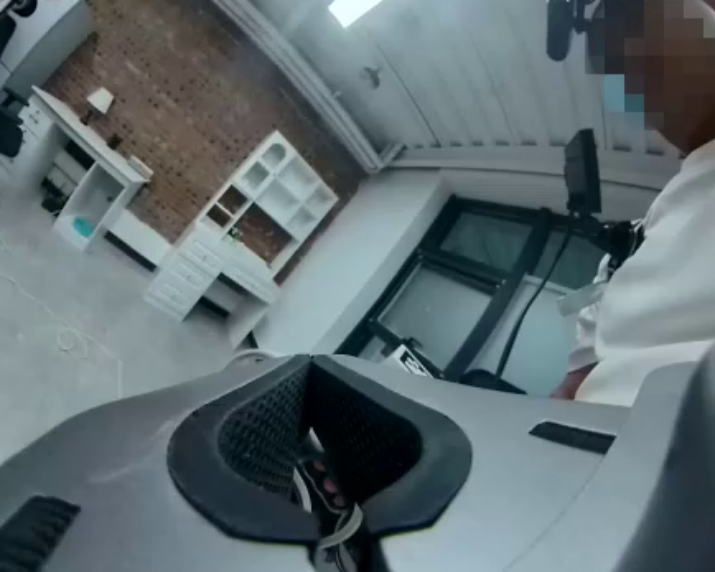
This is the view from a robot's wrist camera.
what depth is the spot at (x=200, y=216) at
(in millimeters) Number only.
1874
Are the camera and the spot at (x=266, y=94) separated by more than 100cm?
yes
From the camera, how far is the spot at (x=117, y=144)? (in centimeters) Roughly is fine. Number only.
127
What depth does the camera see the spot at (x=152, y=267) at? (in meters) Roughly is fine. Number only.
1.94
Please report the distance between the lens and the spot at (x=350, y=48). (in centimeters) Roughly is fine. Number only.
165
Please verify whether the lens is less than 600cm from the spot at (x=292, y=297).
yes
